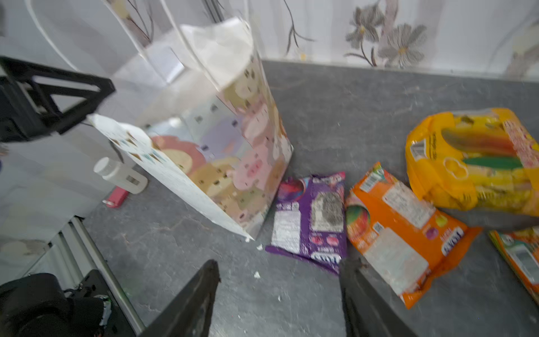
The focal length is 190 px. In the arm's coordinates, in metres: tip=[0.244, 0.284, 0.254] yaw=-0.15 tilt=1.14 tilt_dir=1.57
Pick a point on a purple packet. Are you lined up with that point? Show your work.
Purple packet: pixel (309, 223)
Going straight down, the gripper lands at: (326, 300)
Offset right in the image ≈ -0.006 m
Offset up in the image ≈ 0.093 m
Image right, in the arm's axes = (cos(yaw), sin(yaw)) = (cos(-0.15), sin(-0.15)) = (0.989, -0.149)
Image up, in the arm's axes = (-sin(yaw), cos(yaw)) = (0.149, 0.989)
Move = offset right × image right + offset up × image up = -0.006 × (0.989, -0.149) + 0.093 × (0.149, 0.989) = (0.008, 0.093) m
New position = tip + move = (0.244, 0.284) + (0.008, 0.093) = (0.252, 0.377) m
Distance to move = √(0.008² + 0.093²) = 0.093 m
Lined up (within 0.02 m)? 0.093 ≥ 0.02, so no
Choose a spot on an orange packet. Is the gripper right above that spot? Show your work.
Orange packet: pixel (412, 242)
Going straight down, the gripper lands at: (326, 300)
Offset right in the image ≈ 0.130 m
Offset up in the image ≈ 0.056 m
Image right, in the arm's axes = (cos(yaw), sin(yaw)) = (cos(-0.15), sin(-0.15)) = (0.989, -0.149)
Image up, in the arm's axes = (-sin(yaw), cos(yaw)) = (0.149, 0.989)
Move = offset right × image right + offset up × image up = 0.130 × (0.989, -0.149) + 0.056 × (0.149, 0.989) = (0.137, 0.036) m
New position = tip + move = (0.244, 0.284) + (0.137, 0.036) = (0.381, 0.320) m
Distance to move = √(0.137² + 0.036²) = 0.142 m
Lined up (within 0.02 m)? 0.142 ≥ 0.02, so no
